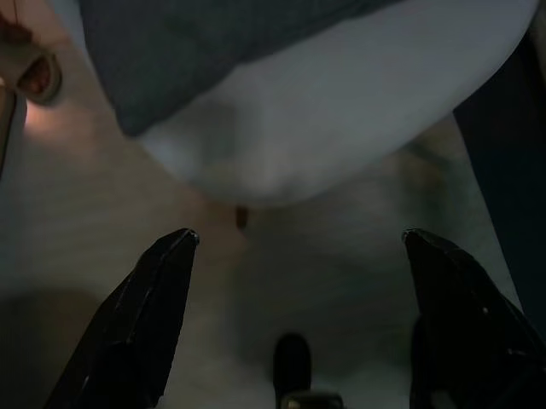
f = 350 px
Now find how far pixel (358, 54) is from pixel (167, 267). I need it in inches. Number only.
12.2
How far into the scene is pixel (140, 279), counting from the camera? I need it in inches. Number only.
3.1
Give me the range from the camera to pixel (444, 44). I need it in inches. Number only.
13.0
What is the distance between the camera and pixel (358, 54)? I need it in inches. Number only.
12.9
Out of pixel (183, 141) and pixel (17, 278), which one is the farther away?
pixel (17, 278)
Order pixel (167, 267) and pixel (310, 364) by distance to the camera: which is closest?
pixel (167, 267)
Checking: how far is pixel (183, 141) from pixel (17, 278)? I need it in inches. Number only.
31.1
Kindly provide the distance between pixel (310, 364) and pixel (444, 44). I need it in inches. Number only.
22.9
